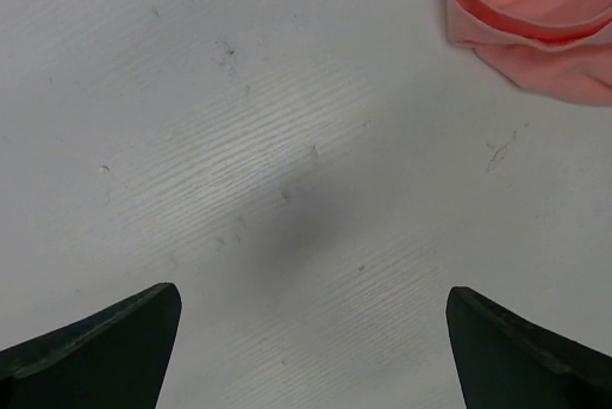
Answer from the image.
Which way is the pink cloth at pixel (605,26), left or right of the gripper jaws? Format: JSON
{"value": "right"}
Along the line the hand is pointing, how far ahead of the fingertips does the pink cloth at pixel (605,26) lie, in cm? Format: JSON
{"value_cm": 16.4}
